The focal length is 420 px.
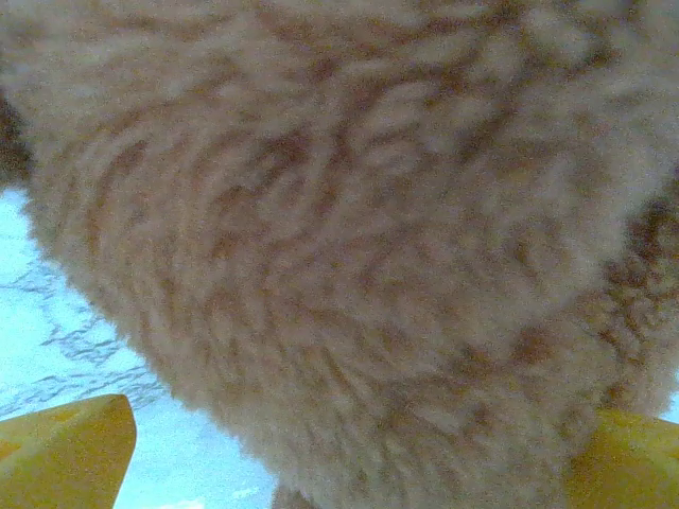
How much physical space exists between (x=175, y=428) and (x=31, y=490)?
0.096 metres

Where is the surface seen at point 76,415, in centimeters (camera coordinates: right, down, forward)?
(-5.1, 3.1, 8.0)

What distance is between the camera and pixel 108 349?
14.6cm

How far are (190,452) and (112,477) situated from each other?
78 mm

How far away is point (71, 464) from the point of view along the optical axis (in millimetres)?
75

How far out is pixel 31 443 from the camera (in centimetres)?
7.0

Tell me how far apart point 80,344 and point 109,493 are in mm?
73

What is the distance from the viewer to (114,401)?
0.088 m

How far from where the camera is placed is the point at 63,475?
0.073 metres

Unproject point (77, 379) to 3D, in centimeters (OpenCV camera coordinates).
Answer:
(-9.1, 4.2, 14.5)

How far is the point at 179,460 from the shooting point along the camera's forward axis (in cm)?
15.9

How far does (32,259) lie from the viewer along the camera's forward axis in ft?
0.444

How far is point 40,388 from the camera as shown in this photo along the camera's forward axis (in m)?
0.142

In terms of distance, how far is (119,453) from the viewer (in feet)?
0.295

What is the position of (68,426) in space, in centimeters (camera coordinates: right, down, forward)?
(-4.9, 3.1, 7.5)

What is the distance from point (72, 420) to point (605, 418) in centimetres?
10.1
